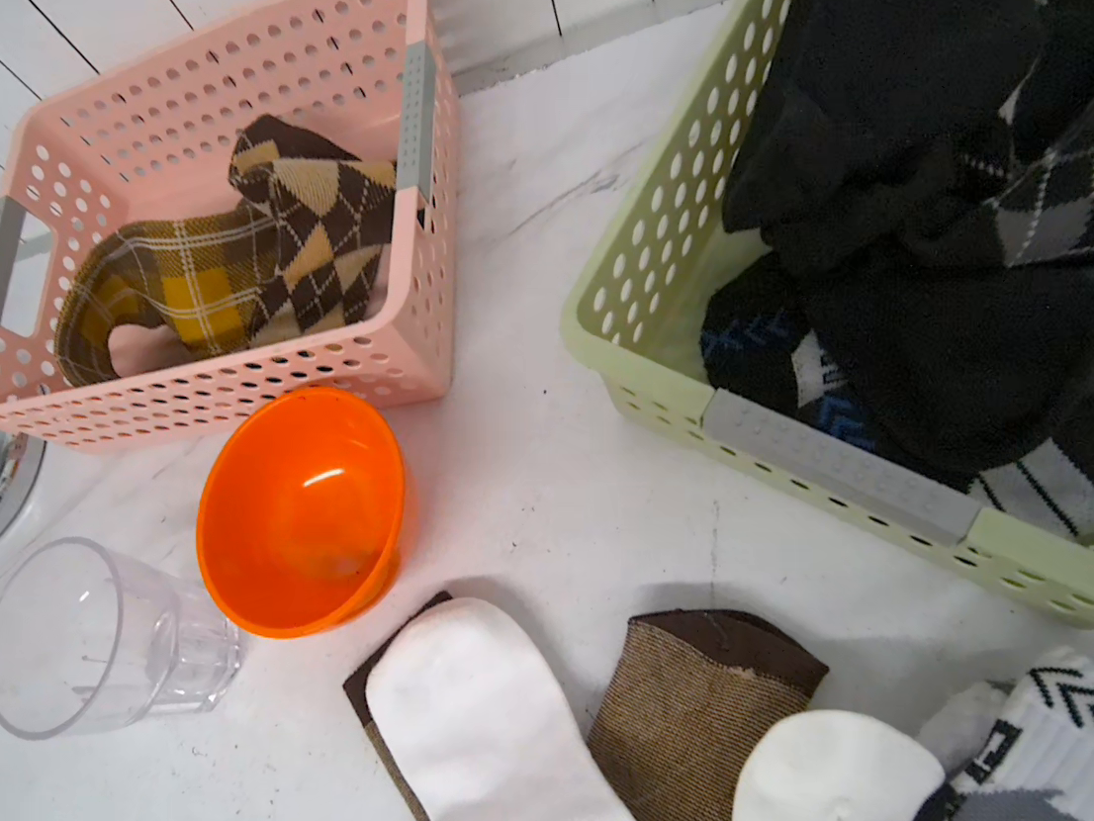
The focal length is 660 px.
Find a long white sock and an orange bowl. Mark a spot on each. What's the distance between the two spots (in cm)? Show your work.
Long white sock: at (841, 783), depth: about 22.1 cm
Orange bowl: at (307, 491), depth: about 34.7 cm
Gap in the image plane: about 22.8 cm
Depth gap = 34.7 - 22.1 = 12.6 cm
Straight-line distance = sqrt(gap in the image plane^2 + depth gap^2) = sqrt(22.8^2 + 12.6^2) = 26.0 cm
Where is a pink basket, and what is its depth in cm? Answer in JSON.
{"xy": [332, 57], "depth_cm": 39.4}
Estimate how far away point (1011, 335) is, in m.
0.221
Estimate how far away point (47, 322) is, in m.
0.434
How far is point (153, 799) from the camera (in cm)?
35.9
